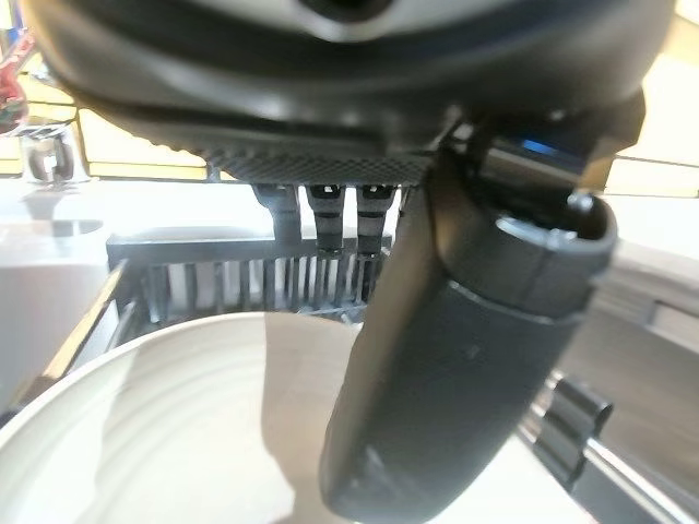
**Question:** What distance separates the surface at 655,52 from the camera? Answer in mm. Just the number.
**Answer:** 48

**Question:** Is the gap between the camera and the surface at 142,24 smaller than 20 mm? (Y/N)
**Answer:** N

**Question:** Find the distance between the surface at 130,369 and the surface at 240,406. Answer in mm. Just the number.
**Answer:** 47

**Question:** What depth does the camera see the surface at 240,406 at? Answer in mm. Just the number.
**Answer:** 153

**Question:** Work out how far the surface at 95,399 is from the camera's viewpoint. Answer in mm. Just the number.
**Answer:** 125

